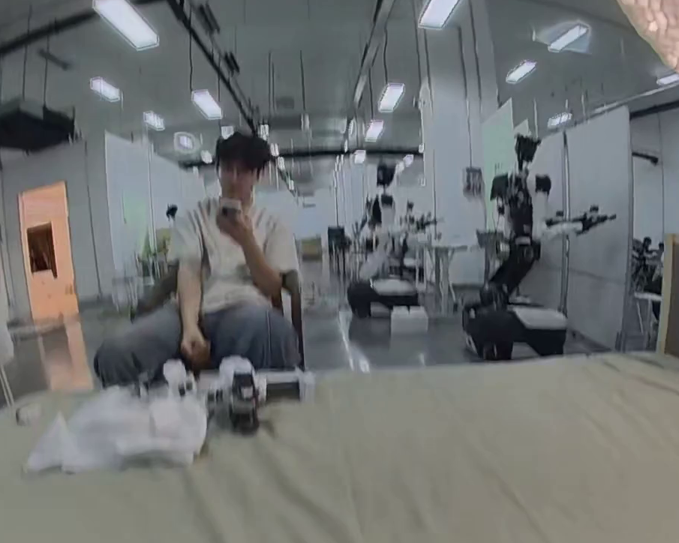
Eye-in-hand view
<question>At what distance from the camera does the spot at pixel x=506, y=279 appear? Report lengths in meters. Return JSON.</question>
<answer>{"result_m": 2.80}</answer>
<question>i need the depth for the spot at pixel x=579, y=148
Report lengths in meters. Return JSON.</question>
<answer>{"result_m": 3.15}</answer>
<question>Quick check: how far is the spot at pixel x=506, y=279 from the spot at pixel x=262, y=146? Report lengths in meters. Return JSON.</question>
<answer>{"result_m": 1.92}</answer>
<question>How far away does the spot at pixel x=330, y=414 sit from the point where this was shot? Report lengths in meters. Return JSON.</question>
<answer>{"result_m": 0.78}</answer>
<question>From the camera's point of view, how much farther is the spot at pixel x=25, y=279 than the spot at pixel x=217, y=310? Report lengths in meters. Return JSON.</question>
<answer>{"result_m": 4.79}</answer>
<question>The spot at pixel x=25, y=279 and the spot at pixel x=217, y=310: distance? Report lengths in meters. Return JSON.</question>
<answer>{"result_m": 6.95}</answer>
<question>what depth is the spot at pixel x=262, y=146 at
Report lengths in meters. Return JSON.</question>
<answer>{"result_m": 1.60}</answer>
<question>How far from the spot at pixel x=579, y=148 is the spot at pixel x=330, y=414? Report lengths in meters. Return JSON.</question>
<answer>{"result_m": 3.38}</answer>
